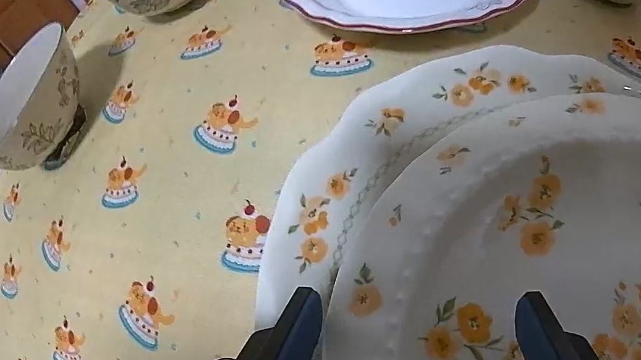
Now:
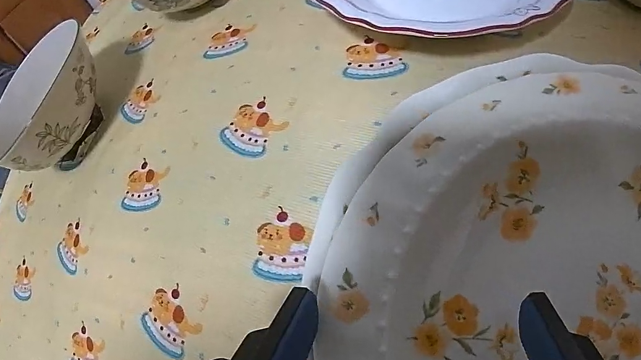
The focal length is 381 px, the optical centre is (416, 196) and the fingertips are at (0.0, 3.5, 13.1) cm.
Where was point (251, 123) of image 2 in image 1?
[223, 121]
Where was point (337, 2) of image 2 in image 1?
[304, 2]
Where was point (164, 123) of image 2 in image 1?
[142, 122]
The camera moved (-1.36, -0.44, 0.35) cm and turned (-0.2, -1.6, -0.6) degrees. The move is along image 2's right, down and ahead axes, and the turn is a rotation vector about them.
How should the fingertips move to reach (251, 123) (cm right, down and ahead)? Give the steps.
In image 1: (223, 121)
Lens distortion: too large to triangulate
Depth ≈ 20.0 cm
Right of the camera ≈ -9.4 cm
Down from the camera ≈ -4.1 cm
From the fingertips = (right, down, depth) - fingertips = (-9.4, -4.1, 20.0) - (0.0, 3.5, 13.1) = (-9.4, -7.6, 6.9) cm
If I closed now, would that point be between the fingertips? no
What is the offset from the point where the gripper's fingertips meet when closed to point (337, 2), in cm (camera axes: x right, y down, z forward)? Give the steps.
In image 1: (304, 2)
Lens distortion: too large to triangulate
Depth ≈ 18.9 cm
Right of the camera ≈ -4.4 cm
Down from the camera ≈ -10.8 cm
From the fingertips = (right, down, depth) - fingertips = (-4.4, -10.8, 18.9) - (0.0, 3.5, 13.1) = (-4.4, -14.3, 5.8) cm
If I closed now, would that point be between the fingertips? no
